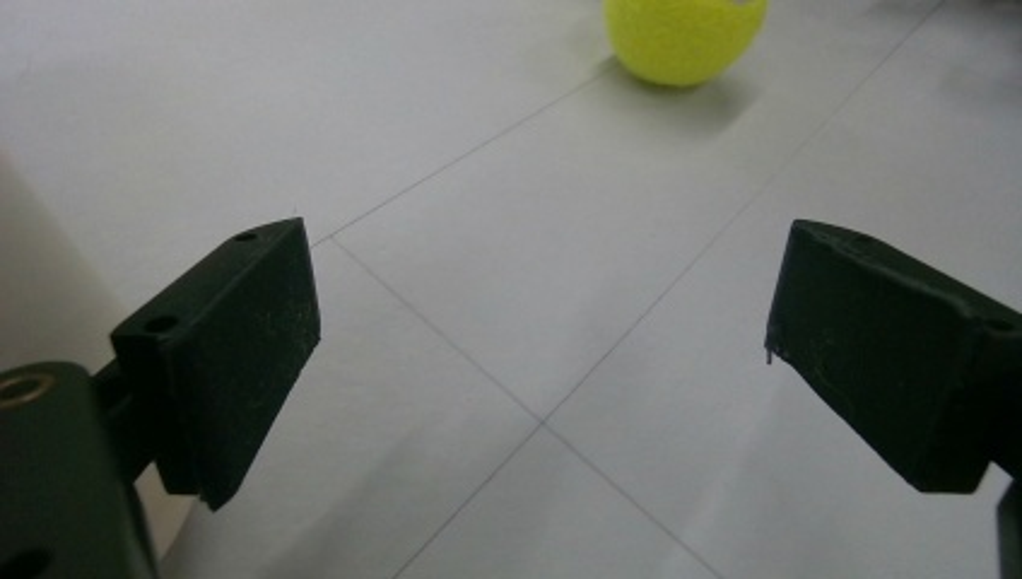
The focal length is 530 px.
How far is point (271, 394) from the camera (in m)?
0.08
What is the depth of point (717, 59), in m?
0.21
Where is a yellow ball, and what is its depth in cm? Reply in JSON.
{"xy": [683, 37], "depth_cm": 20.4}
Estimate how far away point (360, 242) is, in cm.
16.8
